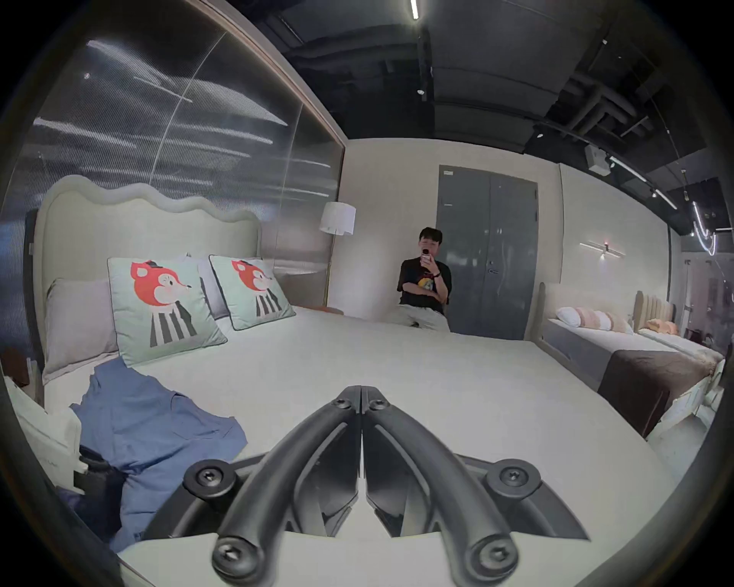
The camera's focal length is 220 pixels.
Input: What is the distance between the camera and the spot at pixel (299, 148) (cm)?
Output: 183.0 cm, roughly.
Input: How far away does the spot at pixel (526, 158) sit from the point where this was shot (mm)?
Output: 2132 mm from the camera.
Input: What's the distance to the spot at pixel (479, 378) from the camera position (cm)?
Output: About 63.3 cm from the camera.
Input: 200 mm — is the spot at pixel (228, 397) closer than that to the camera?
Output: no
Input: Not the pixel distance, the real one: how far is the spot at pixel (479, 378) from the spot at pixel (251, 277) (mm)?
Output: approx 1095 mm
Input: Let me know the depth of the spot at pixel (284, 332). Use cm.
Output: Depth: 90.8 cm.
